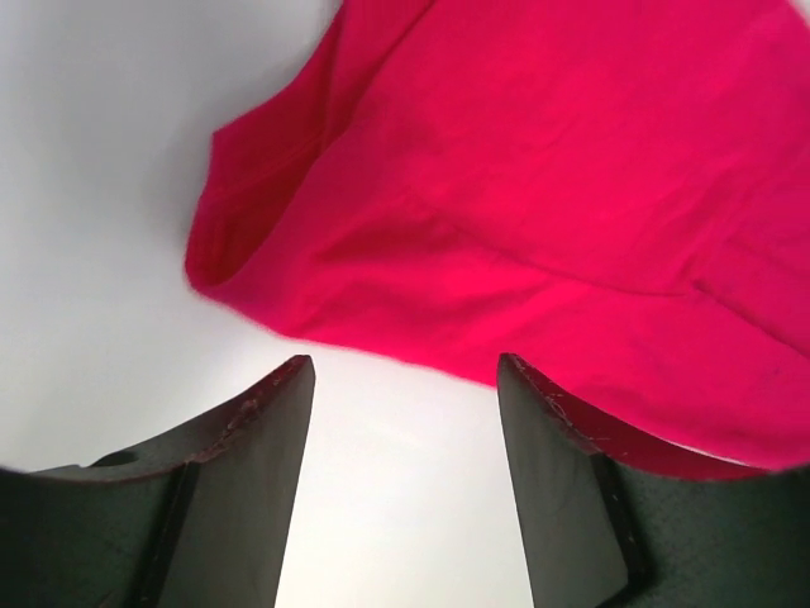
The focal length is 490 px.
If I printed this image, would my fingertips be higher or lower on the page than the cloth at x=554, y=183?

lower

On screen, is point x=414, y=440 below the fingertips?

yes

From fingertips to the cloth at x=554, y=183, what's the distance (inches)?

about 4.3in

